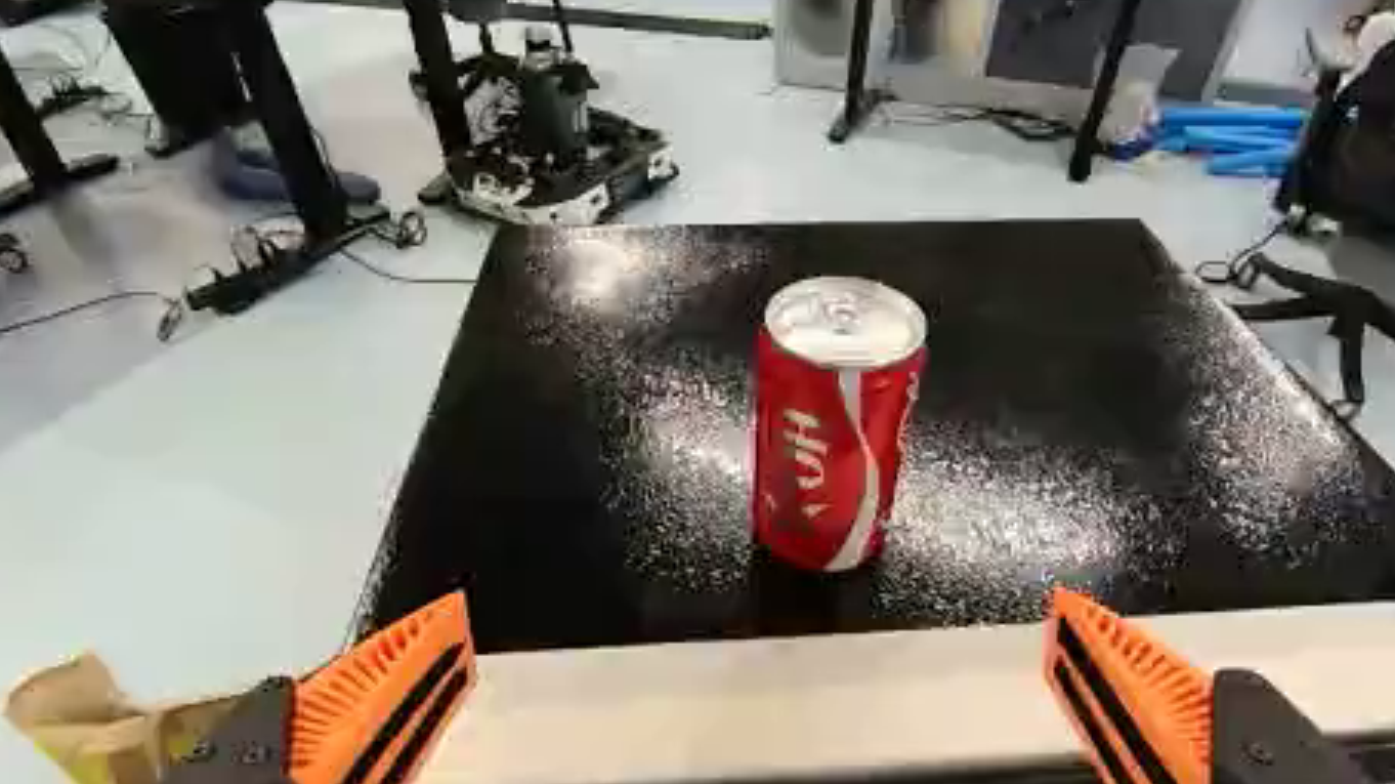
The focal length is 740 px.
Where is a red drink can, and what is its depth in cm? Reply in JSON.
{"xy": [837, 428], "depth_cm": 24.6}
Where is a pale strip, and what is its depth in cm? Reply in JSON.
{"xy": [815, 714], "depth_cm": 25.4}
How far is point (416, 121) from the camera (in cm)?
282.7
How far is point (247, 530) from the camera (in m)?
1.338
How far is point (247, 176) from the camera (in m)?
2.342
